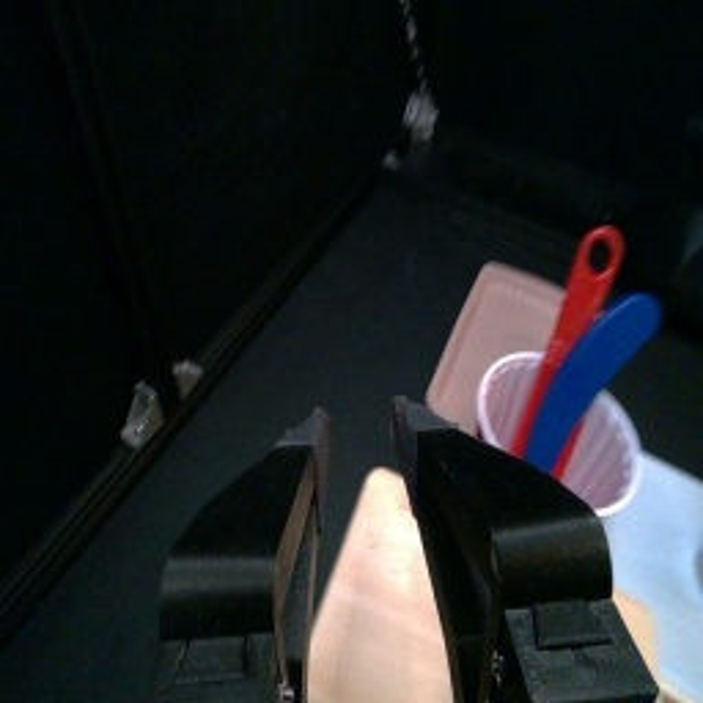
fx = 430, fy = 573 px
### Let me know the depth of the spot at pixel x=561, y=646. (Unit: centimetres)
Around 6.7 cm.

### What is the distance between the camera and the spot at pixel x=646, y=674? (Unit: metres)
Around 0.064 m.

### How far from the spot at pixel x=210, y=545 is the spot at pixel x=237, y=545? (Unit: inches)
Around 0.2 in.

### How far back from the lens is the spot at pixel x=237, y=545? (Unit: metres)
Around 0.074 m.

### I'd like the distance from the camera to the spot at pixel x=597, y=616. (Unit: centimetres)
Around 7.0 cm.

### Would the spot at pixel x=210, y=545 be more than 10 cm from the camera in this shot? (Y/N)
N.

